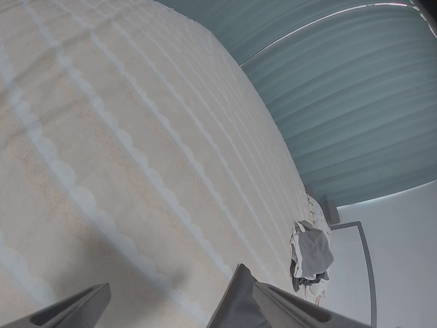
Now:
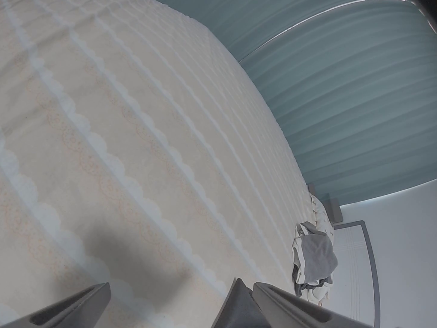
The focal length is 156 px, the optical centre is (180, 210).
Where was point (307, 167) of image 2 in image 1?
[304, 169]
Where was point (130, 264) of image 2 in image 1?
[153, 243]
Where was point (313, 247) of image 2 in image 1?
[310, 243]
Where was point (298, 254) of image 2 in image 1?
[295, 249]
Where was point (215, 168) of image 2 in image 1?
[221, 165]
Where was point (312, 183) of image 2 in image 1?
[310, 185]
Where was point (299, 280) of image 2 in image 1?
[296, 275]
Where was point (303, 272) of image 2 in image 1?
[300, 267]
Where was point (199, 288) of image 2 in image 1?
[209, 270]
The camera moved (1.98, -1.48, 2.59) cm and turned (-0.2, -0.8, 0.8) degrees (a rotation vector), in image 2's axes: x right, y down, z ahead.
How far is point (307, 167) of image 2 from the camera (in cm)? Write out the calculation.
Same point in image 1: (304, 169)
Lens distortion: too large to triangulate
Estimated depth: about 123.9 cm
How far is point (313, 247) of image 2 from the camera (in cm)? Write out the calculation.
Same point in image 1: (310, 243)
Lens distortion: too large to triangulate
Estimated depth: about 43.9 cm
